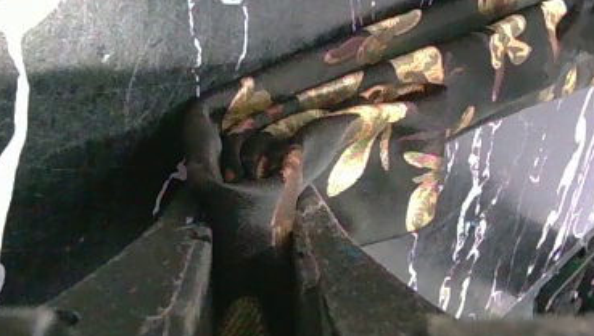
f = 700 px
Along the camera's viewing axis, the spot at pixel (x=63, y=323) is 3.9 centimetres out.
Straight-line distance, the spot at pixel (x=63, y=323) to the spot at pixel (x=153, y=12): 9.0 centimetres.
From where the picture was taken, the spot at pixel (x=153, y=12) is about 12.0 centimetres away.
The spot at pixel (x=462, y=280) lies at roughly 32.2 centimetres from the camera.
Of the spot at pixel (x=503, y=192) and the spot at pixel (x=382, y=227), the more distant from the viewpoint is the spot at pixel (x=503, y=192).
Measured from the camera, the spot at pixel (x=150, y=251) is 9.9 centimetres away.
As far as I can tell, the spot at pixel (x=105, y=180) is 12.7 centimetres from the camera.
